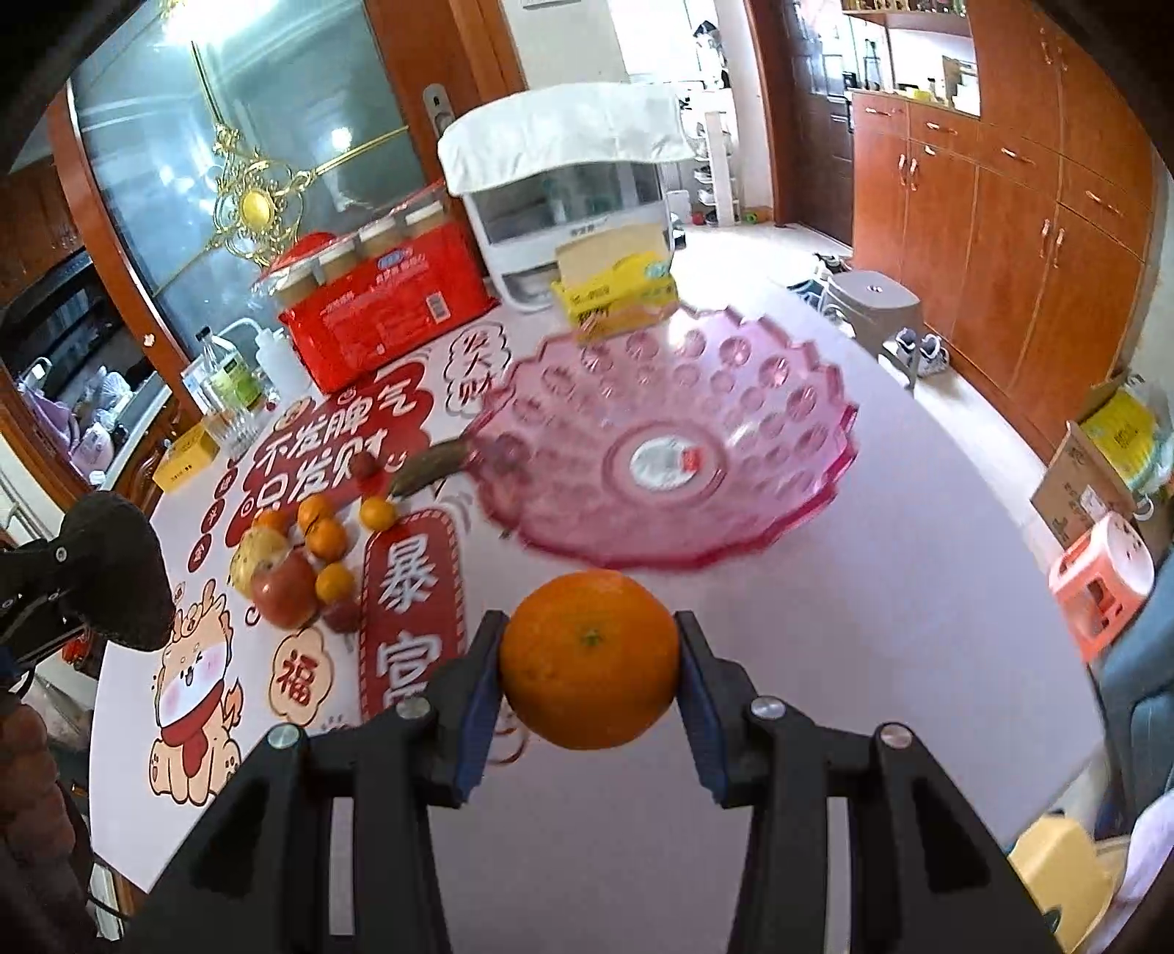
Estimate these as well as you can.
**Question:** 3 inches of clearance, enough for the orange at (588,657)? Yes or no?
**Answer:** yes

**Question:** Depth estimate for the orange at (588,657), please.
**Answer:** It's 3.6 inches away.

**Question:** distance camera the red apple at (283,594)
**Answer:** I'd estimate 11.8 inches.

